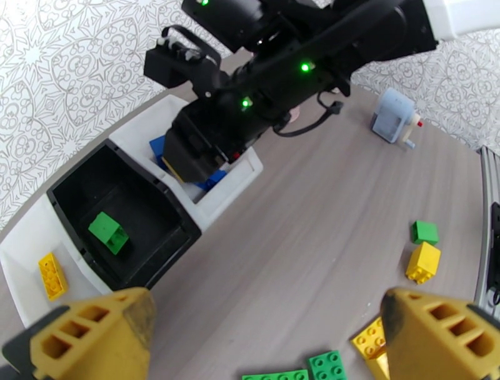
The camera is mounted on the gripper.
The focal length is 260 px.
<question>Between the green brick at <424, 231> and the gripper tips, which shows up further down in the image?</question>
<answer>the gripper tips</answer>
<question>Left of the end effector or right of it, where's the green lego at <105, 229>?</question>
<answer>left</answer>
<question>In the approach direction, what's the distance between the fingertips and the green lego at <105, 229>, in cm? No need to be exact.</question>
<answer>approximately 15 centimetres</answer>
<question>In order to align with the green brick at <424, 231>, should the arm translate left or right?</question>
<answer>right</answer>
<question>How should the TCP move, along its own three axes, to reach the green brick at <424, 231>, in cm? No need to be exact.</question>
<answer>23 centimetres right, 12 centimetres down and 18 centimetres forward</answer>
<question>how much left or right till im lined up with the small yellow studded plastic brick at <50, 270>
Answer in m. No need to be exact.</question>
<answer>0.28 metres left</answer>
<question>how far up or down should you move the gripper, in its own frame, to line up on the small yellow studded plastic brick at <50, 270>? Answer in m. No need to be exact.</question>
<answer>0.13 metres down</answer>
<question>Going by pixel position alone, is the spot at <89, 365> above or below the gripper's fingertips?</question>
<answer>below</answer>
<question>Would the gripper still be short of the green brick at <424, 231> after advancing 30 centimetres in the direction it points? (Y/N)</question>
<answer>N</answer>
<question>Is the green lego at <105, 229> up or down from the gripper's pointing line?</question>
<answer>down</answer>
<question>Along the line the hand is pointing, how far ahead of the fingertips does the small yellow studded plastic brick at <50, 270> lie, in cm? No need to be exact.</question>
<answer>approximately 10 centimetres</answer>
